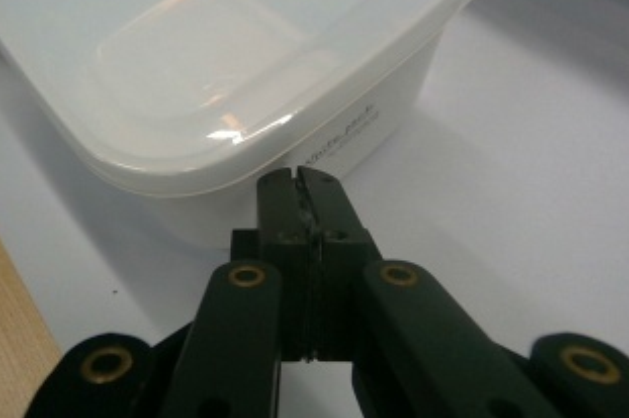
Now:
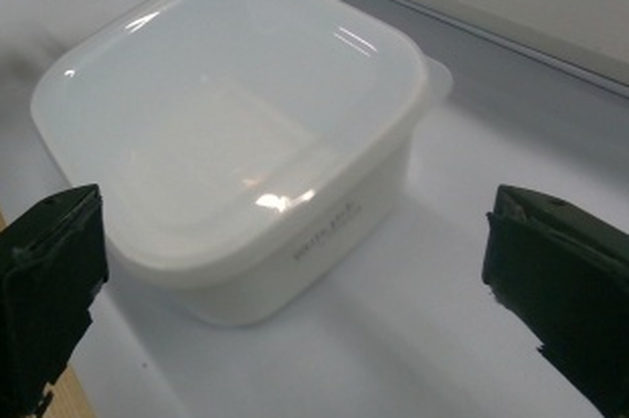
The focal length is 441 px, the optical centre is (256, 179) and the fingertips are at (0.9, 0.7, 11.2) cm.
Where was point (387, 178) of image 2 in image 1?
[408, 82]
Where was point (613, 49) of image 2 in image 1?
out of view
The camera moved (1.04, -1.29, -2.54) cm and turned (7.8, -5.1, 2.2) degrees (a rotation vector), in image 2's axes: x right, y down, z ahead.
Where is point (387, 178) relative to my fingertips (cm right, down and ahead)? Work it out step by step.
In image 1: (408, 82)
Lens distortion: small
Without the rotation = (408, 82) rotated by (-7.8, 5.1, -2.2) degrees = (447, 135)
Parallax in x = 447 - 387 = 60 px
Pixels from centre = 447 - 256 = 191 px
Depth = (focal length × move right - pixels from centre × move ahead) / parallax = (441 × 1.04 - 191 × (-2.54)) / 60 = (458.64 - (-485.14)) / 60 = 943.78 / 60 = 15.7 cm
Right of the camera = (x - centre x) × depth / focal length = (387 - 256) × 15.7 / 441 = 4.7 cm
Down from the camera = (y - centre y) × depth / focal length = (178 - 179) × 15.7 / 441 = 0.0 cm
From the fingertips = (right, down, depth) - fingertips = (4.7, 0.0, 15.7) - (0.9, 0.7, 11.2) = (3.8, -0.7, 4.5) cm
Between the fingers? no
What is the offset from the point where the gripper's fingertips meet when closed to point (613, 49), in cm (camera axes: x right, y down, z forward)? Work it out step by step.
In image 1: out of view, so can't triangulate
Depth ≈ 18.1 cm
Right of the camera ≈ 14.8 cm
Down from the camera ≈ -5.4 cm
From the fingertips = (right, down, depth) - fingertips = (14.8, -5.4, 18.1) - (0.9, 0.7, 11.2) = (13.9, -6.1, 6.9) cm
Between the fingers? no
